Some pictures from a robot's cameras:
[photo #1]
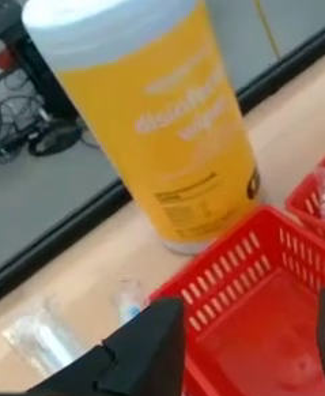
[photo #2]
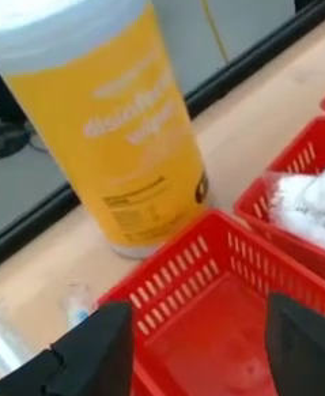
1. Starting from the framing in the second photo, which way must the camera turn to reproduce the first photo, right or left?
left
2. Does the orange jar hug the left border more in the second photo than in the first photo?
yes
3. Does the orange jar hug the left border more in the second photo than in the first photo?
yes
